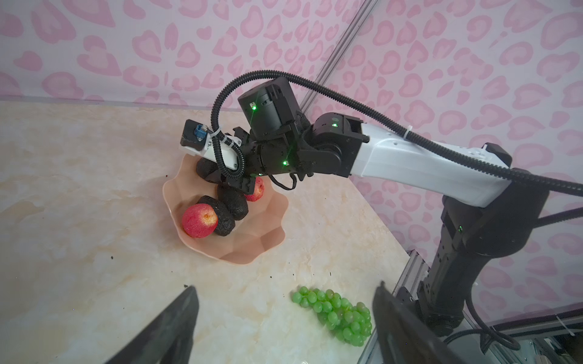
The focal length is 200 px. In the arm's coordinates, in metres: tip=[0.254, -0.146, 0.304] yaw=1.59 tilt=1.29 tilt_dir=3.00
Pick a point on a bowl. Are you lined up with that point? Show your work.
Bowl: pixel (258, 234)
Spot straight below the gripper: below the image
Offset right in the image ~ 0.093 m
Offset up in the image ~ 0.204 m
Image right, in the arm's axes = (cos(yaw), sin(yaw)) = (cos(1.59), sin(1.59)) = (-0.019, 1.000)
Image up, in the arm's axes = (-sin(yaw), cos(yaw)) = (-1.000, -0.019)
Move = offset right * image right + offset up * image up = 0.093 * (-0.019, 1.000) + 0.204 * (-1.000, -0.019) = (-0.206, 0.089) m
Goal = tip + move = (0.254, -0.146) + (-0.206, 0.089) = (0.048, -0.057) m
Distance to move = sqrt((-0.206)**2 + 0.089**2) = 0.224 m
Lined up (within 0.02 m)? 0.224 >= 0.02, so no
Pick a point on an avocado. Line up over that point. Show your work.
Avocado: pixel (225, 226)
Spot straight below the gripper: below the image
Offset right in the image ~ 0.018 m
Offset up in the image ~ 0.184 m
Image right, in the arm's axes = (cos(yaw), sin(yaw)) = (cos(1.59), sin(1.59)) = (-0.019, 1.000)
Image up, in the arm's axes = (-sin(yaw), cos(yaw)) = (-1.000, -0.019)
Move = offset right * image right + offset up * image up = 0.018 * (-0.019, 1.000) + 0.184 * (-1.000, -0.019) = (-0.184, 0.015) m
Goal = tip + move = (0.254, -0.146) + (-0.184, 0.015) = (0.070, -0.131) m
Distance to move = sqrt((-0.184)**2 + 0.015**2) = 0.185 m
Lined up already (within 0.02 m)? 0.185 >= 0.02, so no
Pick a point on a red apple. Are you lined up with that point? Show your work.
Red apple: pixel (199, 217)
Spot straight below the gripper: below the image
Offset right in the image ~ -0.033 m
Offset up in the image ~ 0.161 m
Image right, in the arm's axes = (cos(yaw), sin(yaw)) = (cos(1.59), sin(1.59)) = (-0.019, 1.000)
Image up, in the arm's axes = (-sin(yaw), cos(yaw)) = (-1.000, -0.019)
Move = offset right * image right + offset up * image up = -0.033 * (-0.019, 1.000) + 0.161 * (-1.000, -0.019) = (-0.160, -0.036) m
Goal = tip + move = (0.254, -0.146) + (-0.160, -0.036) = (0.094, -0.182) m
Distance to move = sqrt((-0.160)**2 + (-0.036)**2) = 0.164 m
Lined up (within 0.02 m)? 0.164 >= 0.02, so no
